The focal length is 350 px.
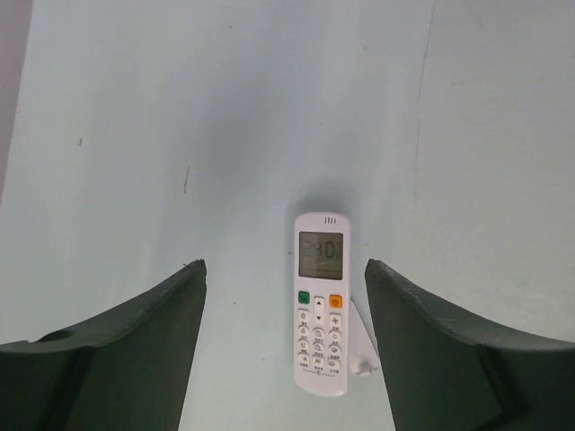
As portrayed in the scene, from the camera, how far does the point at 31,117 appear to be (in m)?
0.39

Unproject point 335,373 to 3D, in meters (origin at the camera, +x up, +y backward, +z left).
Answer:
(-0.121, -0.274, -0.035)

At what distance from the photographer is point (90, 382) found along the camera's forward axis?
0.06 m

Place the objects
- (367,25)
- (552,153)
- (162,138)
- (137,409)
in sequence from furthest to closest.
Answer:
1. (162,138)
2. (367,25)
3. (552,153)
4. (137,409)

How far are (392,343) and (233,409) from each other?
0.27 metres

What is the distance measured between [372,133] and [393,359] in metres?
0.20

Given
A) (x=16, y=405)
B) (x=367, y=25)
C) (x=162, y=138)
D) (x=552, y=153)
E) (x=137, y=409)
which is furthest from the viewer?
(x=162, y=138)

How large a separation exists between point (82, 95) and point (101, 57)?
0.04m

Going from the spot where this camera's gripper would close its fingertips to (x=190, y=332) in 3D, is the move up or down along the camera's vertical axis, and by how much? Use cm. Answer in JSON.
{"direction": "down", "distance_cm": 2.4}

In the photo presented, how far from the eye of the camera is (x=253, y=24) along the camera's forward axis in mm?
306

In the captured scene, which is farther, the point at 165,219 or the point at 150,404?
the point at 165,219

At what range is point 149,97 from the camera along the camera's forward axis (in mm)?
343

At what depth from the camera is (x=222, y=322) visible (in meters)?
0.33

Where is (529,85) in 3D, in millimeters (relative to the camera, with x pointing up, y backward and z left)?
(93, -243, -167)

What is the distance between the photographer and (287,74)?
0.30 metres

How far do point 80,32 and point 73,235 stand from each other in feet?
0.71

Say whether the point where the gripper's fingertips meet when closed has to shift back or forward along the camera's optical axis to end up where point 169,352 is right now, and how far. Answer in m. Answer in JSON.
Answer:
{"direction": "back", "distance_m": 0.045}

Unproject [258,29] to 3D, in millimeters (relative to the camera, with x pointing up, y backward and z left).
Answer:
(166, -305, 28)

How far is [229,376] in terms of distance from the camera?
1.063 ft

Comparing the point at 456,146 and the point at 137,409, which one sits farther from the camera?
the point at 456,146

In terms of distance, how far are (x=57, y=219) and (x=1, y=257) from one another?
103 mm

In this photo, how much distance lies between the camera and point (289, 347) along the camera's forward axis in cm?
30.5

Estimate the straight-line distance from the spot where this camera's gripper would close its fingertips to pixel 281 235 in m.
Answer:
0.15

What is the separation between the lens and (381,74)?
274 mm

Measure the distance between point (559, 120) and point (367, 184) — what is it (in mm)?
136

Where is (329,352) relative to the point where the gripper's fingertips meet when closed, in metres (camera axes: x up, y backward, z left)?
(-0.088, -0.126, -0.032)
